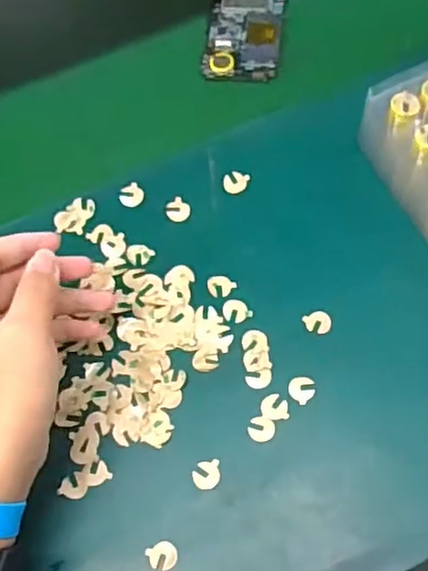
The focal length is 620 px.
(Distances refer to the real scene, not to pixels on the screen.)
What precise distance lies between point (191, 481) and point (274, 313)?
0.437 feet

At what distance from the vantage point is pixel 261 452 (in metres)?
0.40

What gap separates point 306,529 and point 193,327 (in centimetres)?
16.2

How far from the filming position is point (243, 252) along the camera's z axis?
1.561 feet

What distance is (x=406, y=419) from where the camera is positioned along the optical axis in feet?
1.31

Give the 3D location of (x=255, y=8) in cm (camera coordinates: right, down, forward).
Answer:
(4.1, -23.9, 60.8)

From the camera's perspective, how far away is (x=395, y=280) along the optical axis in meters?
0.45

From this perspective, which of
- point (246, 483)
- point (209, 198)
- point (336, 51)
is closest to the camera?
point (246, 483)

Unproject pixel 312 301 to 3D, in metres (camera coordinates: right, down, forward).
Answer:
(0.073, 0.014, 0.450)

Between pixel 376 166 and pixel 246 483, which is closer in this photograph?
pixel 246 483

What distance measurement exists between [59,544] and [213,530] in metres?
0.10

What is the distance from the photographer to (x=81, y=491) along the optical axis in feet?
1.31

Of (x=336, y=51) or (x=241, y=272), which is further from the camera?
(x=336, y=51)

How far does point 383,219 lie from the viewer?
18.69 inches

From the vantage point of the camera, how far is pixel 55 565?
38.5cm

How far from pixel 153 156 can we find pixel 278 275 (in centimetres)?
15.2

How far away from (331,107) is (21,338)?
32.6 cm

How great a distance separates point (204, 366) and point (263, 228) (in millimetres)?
120

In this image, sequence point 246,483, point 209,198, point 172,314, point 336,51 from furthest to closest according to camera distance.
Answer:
point 336,51, point 209,198, point 172,314, point 246,483

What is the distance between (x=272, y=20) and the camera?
23.51 inches

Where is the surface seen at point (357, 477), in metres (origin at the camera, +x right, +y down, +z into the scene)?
(0.093, 0.125, 0.382)

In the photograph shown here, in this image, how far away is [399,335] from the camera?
0.43 metres

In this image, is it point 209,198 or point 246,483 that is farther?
point 209,198
